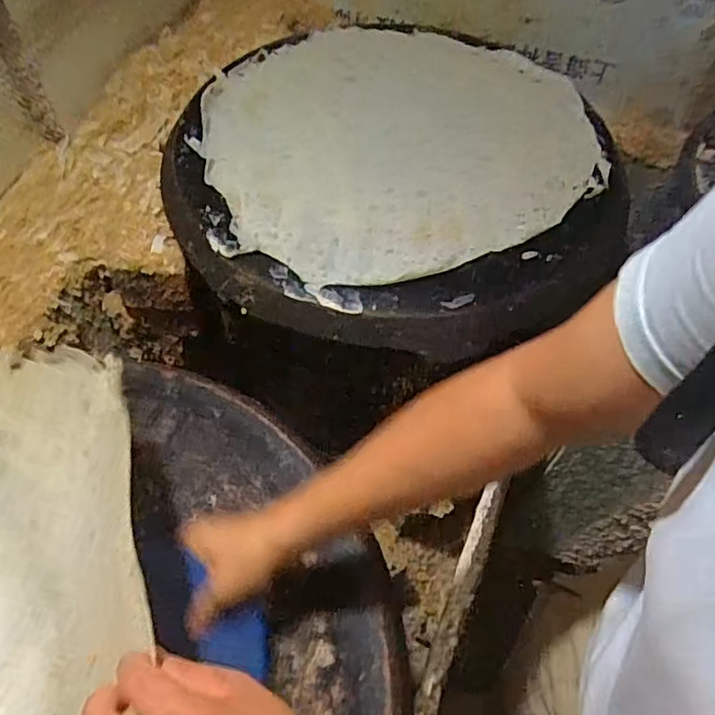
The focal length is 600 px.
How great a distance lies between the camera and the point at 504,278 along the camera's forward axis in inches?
27.33

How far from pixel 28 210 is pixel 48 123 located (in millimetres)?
137

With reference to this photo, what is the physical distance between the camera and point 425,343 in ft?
2.216

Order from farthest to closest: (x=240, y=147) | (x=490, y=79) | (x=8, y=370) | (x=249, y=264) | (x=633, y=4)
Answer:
(x=633, y=4) > (x=490, y=79) > (x=240, y=147) > (x=249, y=264) > (x=8, y=370)

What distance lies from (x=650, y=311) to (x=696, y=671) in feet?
0.467

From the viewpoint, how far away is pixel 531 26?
123.3 cm

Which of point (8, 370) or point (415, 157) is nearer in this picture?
point (8, 370)

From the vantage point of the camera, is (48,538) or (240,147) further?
(240,147)

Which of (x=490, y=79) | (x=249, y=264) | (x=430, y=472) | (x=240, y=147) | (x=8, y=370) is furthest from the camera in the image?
(x=490, y=79)

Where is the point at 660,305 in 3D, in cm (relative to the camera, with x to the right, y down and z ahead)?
(12.9, -2.2, 25.4)

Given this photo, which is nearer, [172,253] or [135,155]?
[172,253]

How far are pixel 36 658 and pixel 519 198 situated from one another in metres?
0.686

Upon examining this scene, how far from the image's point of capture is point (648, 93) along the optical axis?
1.162 m

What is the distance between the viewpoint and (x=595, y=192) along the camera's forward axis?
760 mm

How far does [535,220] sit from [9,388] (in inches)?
23.75

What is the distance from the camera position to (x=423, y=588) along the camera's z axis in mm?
1213

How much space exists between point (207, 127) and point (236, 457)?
47.1cm

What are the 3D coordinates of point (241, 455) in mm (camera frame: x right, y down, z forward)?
(-111, 93, 581)

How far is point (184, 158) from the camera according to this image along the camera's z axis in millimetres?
773

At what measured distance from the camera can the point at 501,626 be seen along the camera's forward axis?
1.172 metres

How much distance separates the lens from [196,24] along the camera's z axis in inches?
40.24

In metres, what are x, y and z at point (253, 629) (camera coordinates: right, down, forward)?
(-0.081, 0.214, 0.483)

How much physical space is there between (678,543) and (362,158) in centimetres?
63.2
